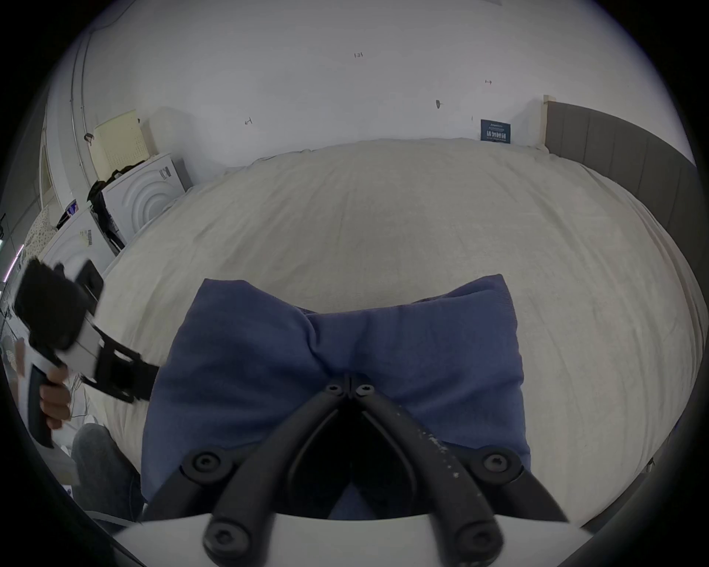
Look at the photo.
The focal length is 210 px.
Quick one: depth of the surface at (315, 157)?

63.6 cm

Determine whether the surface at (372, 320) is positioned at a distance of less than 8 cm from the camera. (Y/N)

N

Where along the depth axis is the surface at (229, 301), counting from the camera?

11.4 cm

